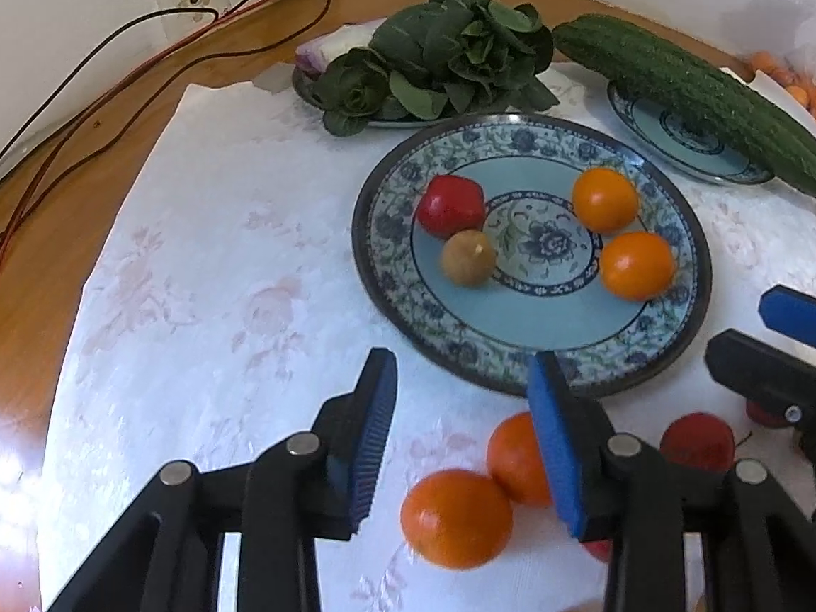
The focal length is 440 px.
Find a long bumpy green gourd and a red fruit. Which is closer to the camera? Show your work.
Long bumpy green gourd: at (647, 66), depth ≈ 26.8 cm
Red fruit: at (450, 206), depth ≈ 18.9 cm
Comparison: 18.9 < 26.8
Closer to the camera: red fruit
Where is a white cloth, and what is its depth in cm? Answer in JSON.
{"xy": [227, 312], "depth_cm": 18.1}
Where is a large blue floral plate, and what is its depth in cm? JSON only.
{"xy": [545, 296], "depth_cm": 19.2}
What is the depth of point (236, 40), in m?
0.387
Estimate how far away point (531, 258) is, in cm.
20.6
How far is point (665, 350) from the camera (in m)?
0.164
